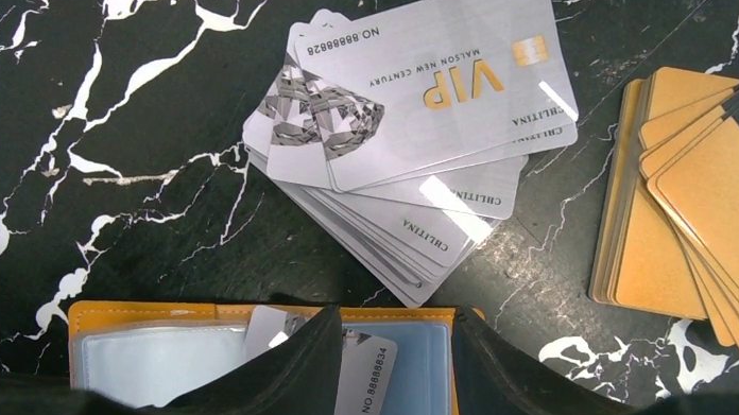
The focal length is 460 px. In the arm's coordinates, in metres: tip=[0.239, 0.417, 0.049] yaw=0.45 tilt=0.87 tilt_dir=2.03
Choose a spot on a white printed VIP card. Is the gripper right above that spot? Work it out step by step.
White printed VIP card: pixel (442, 70)
Spot straight below the gripper: (396, 306)
Offset right in the picture ≈ 0.016 m
Offset up in the picture ≈ 0.082 m
Picture right, in the arm's axes = (cos(yaw), sin(yaw)) = (cos(0.45), sin(0.45)) = (0.900, 0.435)
Picture up, in the arm's axes = (-sin(yaw), cos(yaw)) = (-0.435, 0.900)
Move = offset right × picture right + offset up × picture up = 0.016 × (0.900, 0.435) + 0.082 × (-0.435, 0.900) = (-0.021, 0.081) m
New position = tip + move = (0.239, 0.417) + (-0.021, 0.081) = (0.218, 0.498) m
Length of the move = √((-0.021)² + 0.081²) = 0.084 m
Lined up (within 0.02 m)? 0.084 ≥ 0.02, so no
